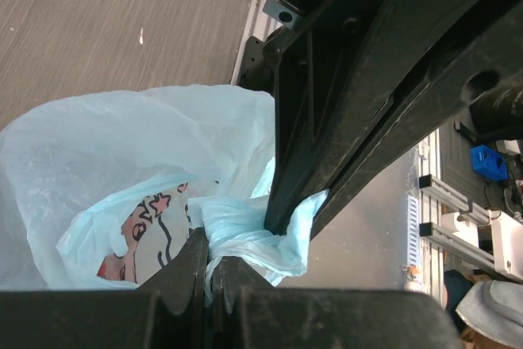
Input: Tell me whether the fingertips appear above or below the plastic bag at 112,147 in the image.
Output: below
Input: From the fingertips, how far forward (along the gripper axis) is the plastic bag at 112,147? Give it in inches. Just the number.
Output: 4.4
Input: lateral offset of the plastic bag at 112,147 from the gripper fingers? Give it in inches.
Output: 2.9 left
